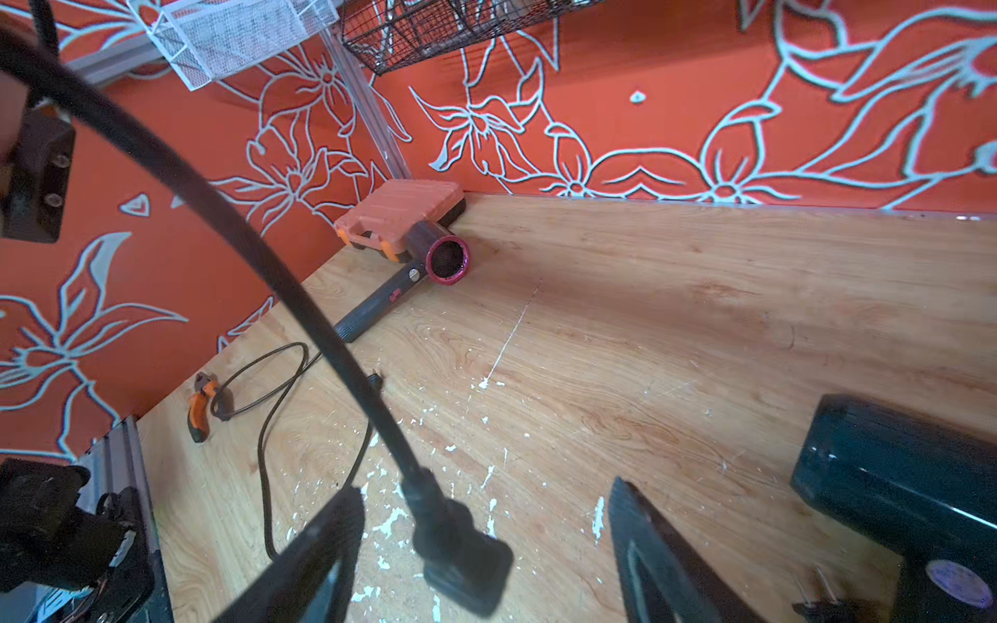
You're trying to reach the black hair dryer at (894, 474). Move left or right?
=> Right
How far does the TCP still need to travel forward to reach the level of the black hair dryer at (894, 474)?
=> 70 millimeters
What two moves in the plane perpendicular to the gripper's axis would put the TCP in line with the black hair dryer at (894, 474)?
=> Right 220 millimeters; down 75 millimeters
